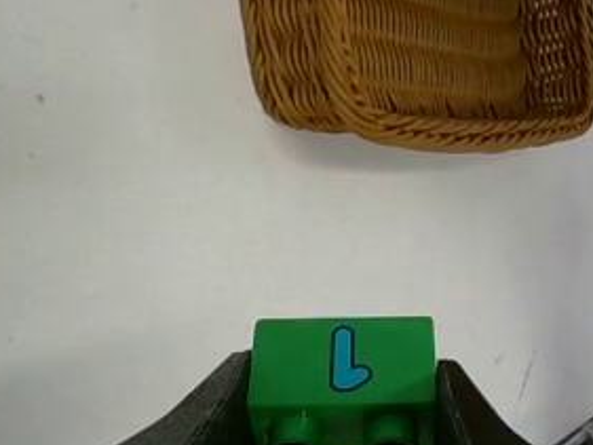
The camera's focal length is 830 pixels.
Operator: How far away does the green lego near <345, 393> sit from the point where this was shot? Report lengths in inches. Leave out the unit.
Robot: 5.3
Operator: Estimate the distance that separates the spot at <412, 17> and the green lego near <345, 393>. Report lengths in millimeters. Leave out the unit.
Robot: 410
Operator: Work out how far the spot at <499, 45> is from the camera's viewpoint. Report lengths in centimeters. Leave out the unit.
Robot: 58.3
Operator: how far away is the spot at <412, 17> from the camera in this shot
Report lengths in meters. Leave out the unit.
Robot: 0.509
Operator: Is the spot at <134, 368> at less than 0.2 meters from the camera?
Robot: Nope.
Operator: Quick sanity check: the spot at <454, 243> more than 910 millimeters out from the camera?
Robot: Nope.
